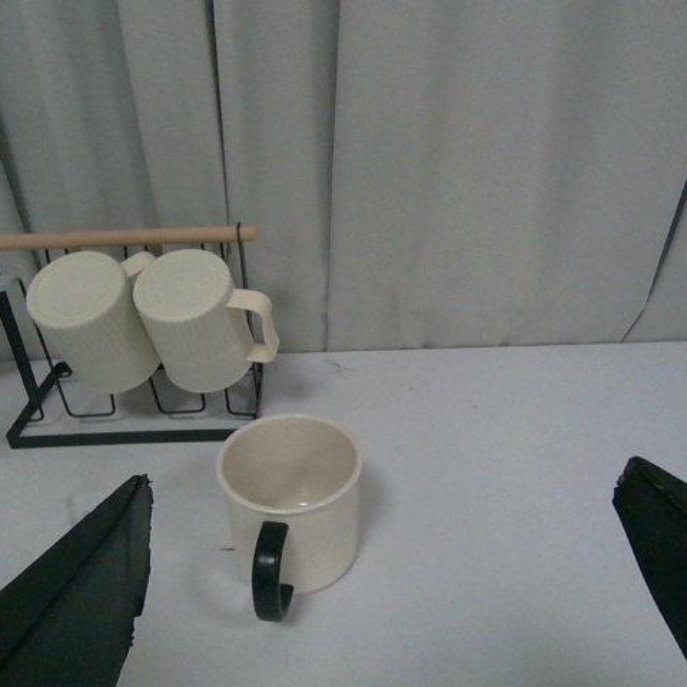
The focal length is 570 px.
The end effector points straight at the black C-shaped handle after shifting 3.5 cm left and 19.5 cm down.
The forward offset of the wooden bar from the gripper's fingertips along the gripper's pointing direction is 38.9 cm.
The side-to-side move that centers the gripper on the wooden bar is 18.0 cm left.
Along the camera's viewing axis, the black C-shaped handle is 31.8 cm out.
